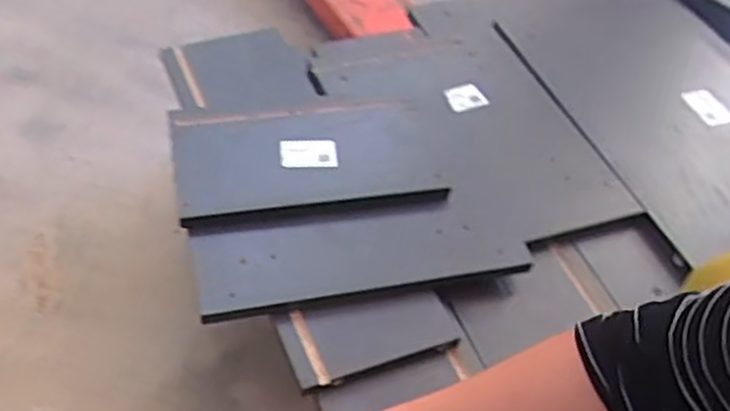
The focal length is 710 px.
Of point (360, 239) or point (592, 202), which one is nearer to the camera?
point (360, 239)

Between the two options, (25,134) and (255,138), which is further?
(25,134)

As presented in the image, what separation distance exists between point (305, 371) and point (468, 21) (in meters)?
0.608

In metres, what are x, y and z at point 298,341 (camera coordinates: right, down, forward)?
(-0.067, 0.134, 0.687)

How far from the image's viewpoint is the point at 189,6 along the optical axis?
1381 millimetres

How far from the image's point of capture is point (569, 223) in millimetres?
832

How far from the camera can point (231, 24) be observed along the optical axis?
4.535 feet

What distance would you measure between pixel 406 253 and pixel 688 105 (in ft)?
1.592

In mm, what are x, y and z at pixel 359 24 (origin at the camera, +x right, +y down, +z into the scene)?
(-15, -319, 1282)

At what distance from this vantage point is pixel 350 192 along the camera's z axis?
0.773 m

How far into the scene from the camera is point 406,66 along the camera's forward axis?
38.80 inches

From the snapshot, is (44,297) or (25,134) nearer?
(44,297)

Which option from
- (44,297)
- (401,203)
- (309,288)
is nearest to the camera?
(309,288)

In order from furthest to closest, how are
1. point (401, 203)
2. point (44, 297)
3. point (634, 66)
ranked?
point (634, 66), point (44, 297), point (401, 203)

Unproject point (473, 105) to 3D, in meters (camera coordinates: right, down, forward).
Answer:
(0.134, -0.126, 0.934)

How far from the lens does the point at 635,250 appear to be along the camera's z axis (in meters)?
0.820

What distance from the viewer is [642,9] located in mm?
1072

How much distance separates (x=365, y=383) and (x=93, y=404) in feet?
1.221

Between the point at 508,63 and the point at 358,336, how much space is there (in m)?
0.450

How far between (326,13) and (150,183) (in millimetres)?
466

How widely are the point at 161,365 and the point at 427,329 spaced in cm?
36.5

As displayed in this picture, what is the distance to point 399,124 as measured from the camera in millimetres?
869

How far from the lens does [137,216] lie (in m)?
1.011
